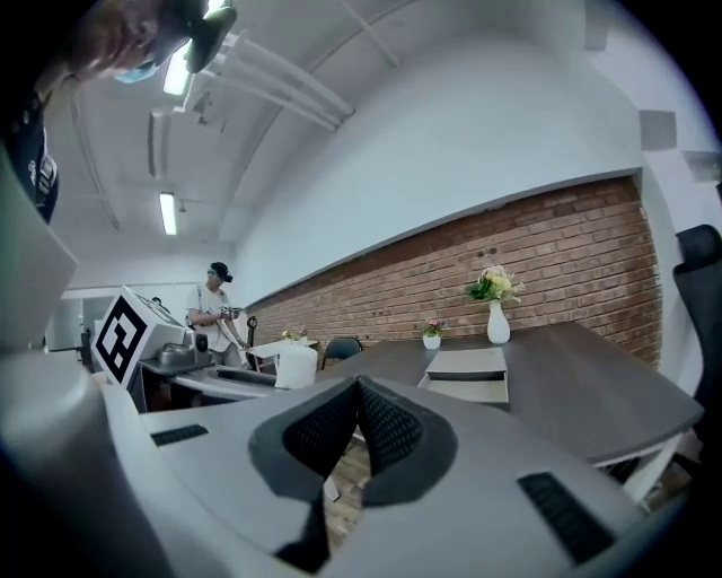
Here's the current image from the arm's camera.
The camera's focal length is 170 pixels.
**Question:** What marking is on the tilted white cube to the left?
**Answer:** A black-and-white square fiducial marker

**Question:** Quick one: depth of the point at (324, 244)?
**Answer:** Roughly 1.39 m

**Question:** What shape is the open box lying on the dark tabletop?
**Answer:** It is a shallow, flat rectangular box.

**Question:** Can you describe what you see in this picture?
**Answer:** Your gripper's dark fingertips are in front of a dark table with flowers and a shallow box beside a brick wall, while a person in a cap stands in the background and another person is partly visible close by at the upper left.

